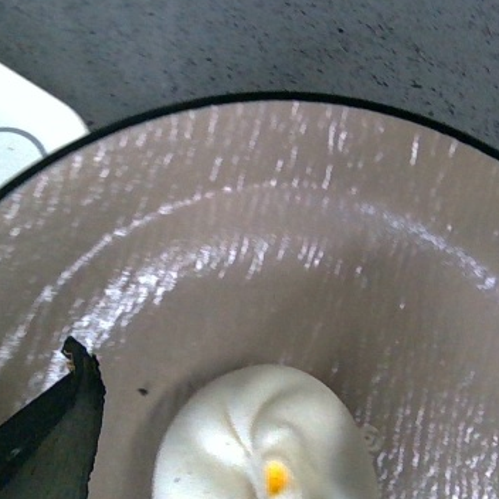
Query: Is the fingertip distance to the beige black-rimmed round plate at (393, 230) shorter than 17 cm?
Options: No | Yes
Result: Yes
